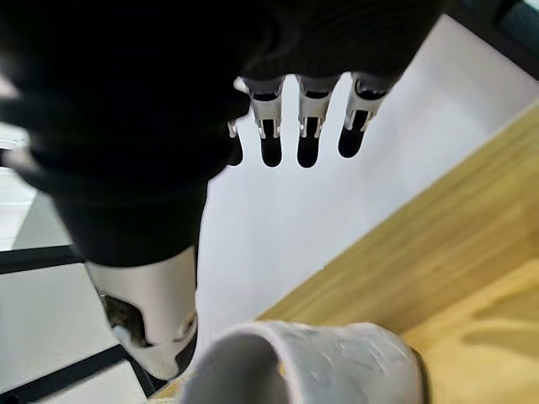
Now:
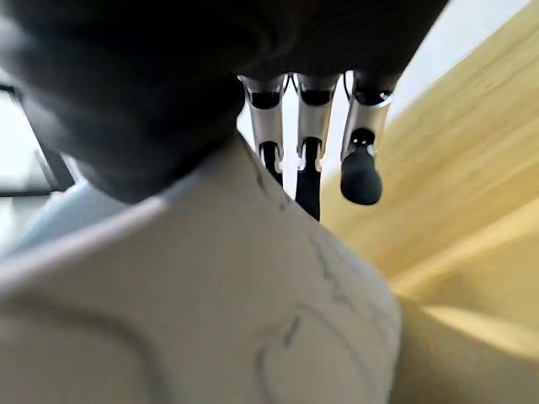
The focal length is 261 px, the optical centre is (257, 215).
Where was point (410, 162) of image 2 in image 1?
[391, 257]
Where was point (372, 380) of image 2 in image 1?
out of view
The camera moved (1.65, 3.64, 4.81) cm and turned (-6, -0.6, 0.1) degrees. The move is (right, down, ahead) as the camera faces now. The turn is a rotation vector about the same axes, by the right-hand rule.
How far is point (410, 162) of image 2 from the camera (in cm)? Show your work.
In image 1: (391, 257)
Lens distortion: small
With the camera's turn undone = (391, 257) rotated by (6, 0.6, -0.1) degrees = (393, 229)
Parallax in y = 229 - 162 = 67 px
Pixels from centre = 229 - 215 = 14 px
Depth = (focal length * move down - pixels from centre * move ahead) / parallax = (261 * 3.64 - 14 * 4.81) / 67 = (950.04 - 67.34) / 67 = 882.7 / 67 = 13.2 cm
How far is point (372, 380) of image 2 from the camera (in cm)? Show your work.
In image 1: out of view, so can't triangulate
Depth ≈ 7.6 cm
